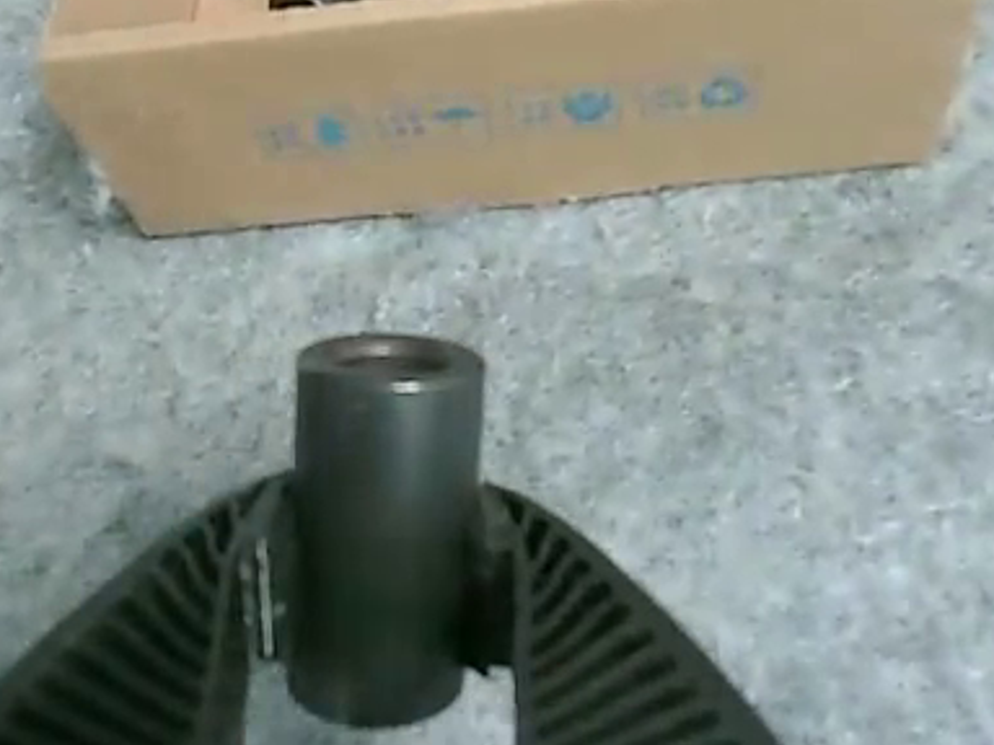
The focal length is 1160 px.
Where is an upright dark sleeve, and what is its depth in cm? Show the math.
Pixel: (379, 446)
Endpoints: (377, 726), (394, 333)
Size in the image = sqrt((394 - 377)^2 + (726 - 333)^2) = 393 px
True size: about 3.7 cm
Depth = focal length * true size / size in the image = 1160 * 3.7 / 393 = 10.9 cm
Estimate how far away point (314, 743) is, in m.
0.17
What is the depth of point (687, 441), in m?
0.18
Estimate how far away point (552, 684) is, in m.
0.09
